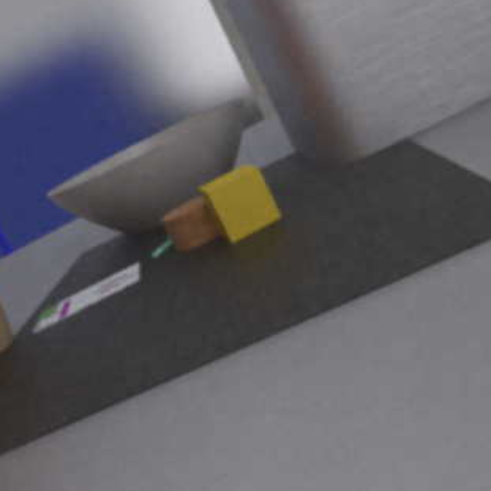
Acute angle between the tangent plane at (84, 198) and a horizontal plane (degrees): 64°
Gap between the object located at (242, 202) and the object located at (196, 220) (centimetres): 0.4 cm
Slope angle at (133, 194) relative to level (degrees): 55°
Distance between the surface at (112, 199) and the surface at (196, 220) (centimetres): 14.7 cm
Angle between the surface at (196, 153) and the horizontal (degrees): 58°
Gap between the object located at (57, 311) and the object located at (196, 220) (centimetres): 3.2 cm
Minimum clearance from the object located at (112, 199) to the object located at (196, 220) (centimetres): 7.3 cm
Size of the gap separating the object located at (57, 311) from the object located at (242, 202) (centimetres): 6.8 cm
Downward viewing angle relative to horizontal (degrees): 14°
